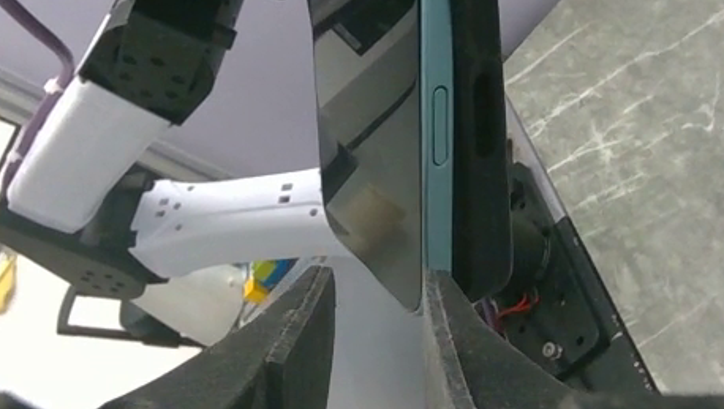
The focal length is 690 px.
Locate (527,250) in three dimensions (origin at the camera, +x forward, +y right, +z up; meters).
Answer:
(0.495, 0.121, -0.033)

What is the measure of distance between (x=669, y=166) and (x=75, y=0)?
53.6 cm

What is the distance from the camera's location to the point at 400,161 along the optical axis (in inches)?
6.25

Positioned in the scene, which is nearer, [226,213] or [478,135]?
[478,135]

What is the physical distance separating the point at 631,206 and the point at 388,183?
351 mm

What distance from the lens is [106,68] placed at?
1.138 ft

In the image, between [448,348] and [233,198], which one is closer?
[448,348]

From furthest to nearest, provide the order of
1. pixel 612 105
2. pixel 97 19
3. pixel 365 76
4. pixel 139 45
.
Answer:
pixel 97 19, pixel 612 105, pixel 139 45, pixel 365 76

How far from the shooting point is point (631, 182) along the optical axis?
475 millimetres

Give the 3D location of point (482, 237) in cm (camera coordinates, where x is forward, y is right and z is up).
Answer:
(15.6, 2.8, -0.8)

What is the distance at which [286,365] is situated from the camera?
91mm

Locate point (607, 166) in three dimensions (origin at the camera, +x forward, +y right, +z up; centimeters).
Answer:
(50.2, 18.4, 2.8)

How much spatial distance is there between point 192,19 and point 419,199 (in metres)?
0.20

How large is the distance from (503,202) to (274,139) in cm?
64.4

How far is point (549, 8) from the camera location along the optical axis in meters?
0.70

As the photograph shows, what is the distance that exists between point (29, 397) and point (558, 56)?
2521 mm

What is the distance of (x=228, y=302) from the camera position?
0.99 metres

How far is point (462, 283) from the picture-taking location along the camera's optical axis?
0.529 feet

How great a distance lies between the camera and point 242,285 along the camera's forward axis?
1.00m

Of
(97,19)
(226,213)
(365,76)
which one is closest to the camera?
(365,76)

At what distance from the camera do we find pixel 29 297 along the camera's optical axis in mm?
2825

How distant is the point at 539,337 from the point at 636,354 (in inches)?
3.01

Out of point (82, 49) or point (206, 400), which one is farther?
point (82, 49)
